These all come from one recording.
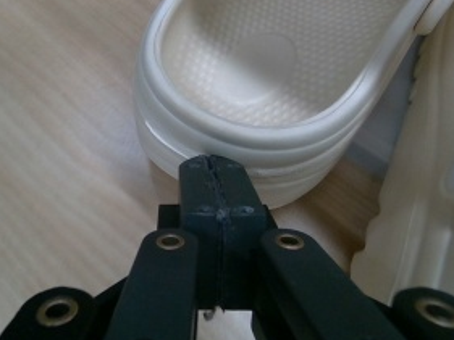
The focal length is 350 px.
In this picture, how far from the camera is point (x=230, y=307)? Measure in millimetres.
81 mm
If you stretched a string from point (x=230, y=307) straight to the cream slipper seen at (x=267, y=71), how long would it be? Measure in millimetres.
105 mm
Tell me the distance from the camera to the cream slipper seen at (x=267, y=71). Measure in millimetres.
154 mm
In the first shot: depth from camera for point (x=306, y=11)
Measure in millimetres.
167 mm
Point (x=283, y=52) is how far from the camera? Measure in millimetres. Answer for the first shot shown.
158 mm
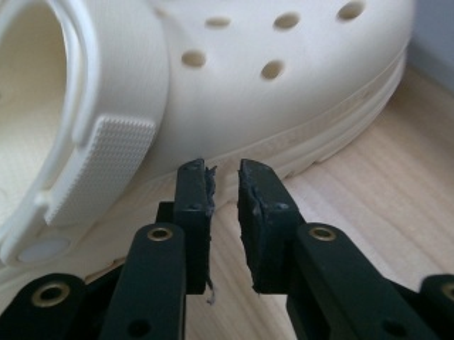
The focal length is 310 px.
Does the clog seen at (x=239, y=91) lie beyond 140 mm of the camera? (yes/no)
No
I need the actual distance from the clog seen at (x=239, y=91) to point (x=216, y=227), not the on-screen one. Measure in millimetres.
74 mm
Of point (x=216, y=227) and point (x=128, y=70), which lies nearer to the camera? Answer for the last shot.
Point (x=128, y=70)
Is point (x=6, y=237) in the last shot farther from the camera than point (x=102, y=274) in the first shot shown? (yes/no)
No
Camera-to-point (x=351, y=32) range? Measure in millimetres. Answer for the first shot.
159 mm
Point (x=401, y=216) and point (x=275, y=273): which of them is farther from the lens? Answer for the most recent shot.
Point (x=401, y=216)
